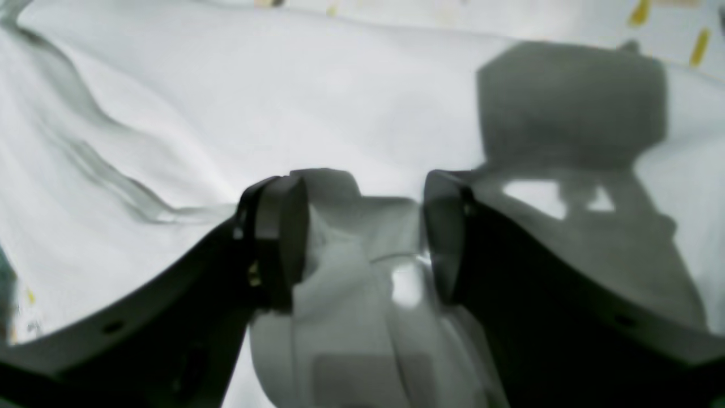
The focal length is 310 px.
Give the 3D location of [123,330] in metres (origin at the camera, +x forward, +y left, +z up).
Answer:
(0.053, 0.041, -0.022)

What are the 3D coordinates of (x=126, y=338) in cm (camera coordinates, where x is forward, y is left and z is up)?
(5.1, 3.9, -2.2)

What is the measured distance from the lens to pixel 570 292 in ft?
0.198

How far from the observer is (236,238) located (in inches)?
3.23

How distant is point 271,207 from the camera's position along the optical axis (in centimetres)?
8.5

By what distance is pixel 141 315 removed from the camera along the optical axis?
0.057 m

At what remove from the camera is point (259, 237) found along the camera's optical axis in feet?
0.268

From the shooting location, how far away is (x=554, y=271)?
67 millimetres

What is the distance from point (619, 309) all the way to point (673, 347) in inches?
0.40

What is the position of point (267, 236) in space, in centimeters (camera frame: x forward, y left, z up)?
(8.2, 2.5, -0.8)

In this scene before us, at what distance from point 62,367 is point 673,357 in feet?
0.281

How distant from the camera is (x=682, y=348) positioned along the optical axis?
0.146 feet

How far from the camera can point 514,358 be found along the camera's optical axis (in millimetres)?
72

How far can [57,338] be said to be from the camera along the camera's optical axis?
51mm
